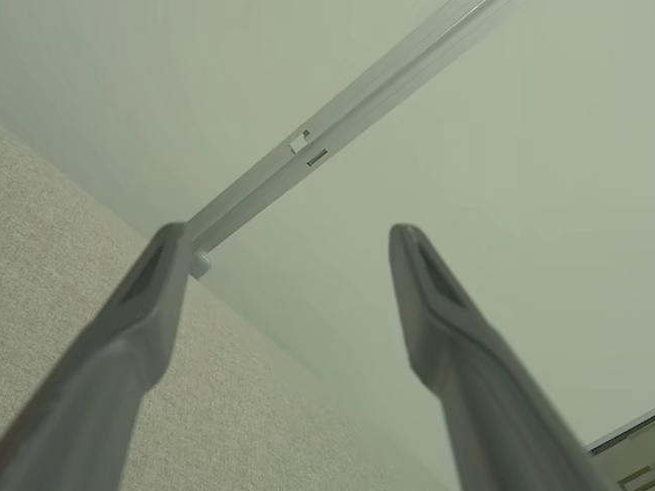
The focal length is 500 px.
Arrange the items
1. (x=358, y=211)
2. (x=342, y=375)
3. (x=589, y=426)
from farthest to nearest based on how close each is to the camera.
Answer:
1. (x=589, y=426)
2. (x=342, y=375)
3. (x=358, y=211)

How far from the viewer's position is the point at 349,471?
489 mm

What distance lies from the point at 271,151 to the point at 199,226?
0.163 m

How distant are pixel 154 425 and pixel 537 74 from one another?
0.691 metres

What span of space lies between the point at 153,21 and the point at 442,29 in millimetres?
379

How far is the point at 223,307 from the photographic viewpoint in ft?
1.621

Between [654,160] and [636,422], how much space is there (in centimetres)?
62.2

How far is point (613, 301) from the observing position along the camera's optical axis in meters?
1.002

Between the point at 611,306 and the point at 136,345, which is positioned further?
the point at 611,306

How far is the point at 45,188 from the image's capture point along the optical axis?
35.0 cm

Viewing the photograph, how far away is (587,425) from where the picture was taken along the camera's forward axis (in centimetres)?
120.0

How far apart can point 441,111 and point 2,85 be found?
606 millimetres

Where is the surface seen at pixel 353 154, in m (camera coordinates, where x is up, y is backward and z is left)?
(0.139, -0.750, -0.038)

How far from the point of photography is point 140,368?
78 mm

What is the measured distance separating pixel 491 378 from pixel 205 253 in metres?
0.753

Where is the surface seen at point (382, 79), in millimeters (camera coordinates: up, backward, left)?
(231, -688, -76)

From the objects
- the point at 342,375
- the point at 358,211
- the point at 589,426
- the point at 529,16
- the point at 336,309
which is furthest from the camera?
the point at 589,426

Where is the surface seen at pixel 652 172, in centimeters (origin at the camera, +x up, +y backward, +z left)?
(12.1, -85.6, -52.8)

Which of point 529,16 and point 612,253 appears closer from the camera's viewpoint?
point 529,16

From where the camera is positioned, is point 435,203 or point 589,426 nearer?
point 435,203

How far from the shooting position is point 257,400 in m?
0.426

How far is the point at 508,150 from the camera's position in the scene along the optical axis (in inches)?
31.10

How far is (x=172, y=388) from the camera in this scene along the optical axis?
33.4cm
